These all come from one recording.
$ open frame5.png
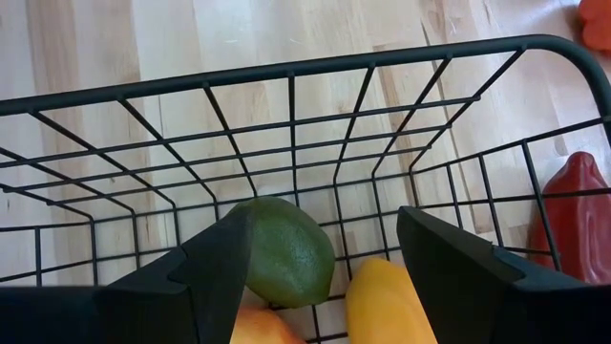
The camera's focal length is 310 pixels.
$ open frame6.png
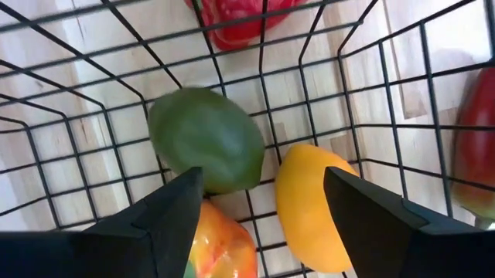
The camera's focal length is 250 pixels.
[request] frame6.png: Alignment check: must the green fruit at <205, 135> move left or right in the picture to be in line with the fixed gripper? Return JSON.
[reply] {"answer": "right"}
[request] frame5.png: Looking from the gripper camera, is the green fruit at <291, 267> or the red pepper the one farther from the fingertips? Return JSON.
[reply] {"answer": "red pepper"}
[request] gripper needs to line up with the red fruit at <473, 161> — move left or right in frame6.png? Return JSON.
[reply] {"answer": "right"}
